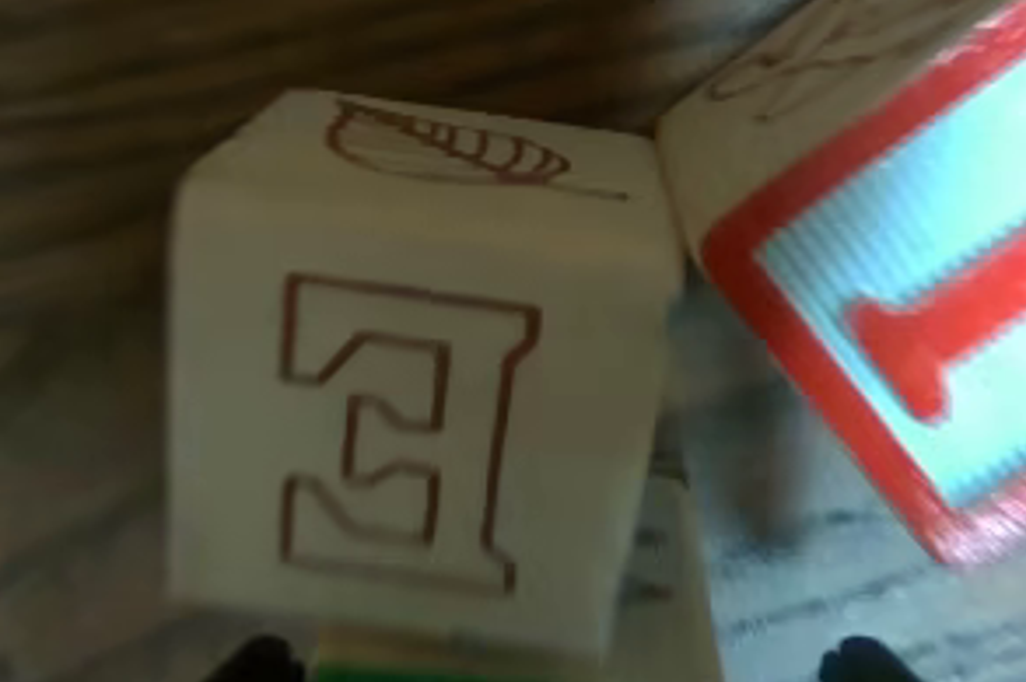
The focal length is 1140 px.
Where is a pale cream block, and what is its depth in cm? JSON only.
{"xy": [421, 250], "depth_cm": 6.7}
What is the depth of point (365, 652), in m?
0.078
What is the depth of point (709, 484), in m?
0.106
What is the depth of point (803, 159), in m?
0.064
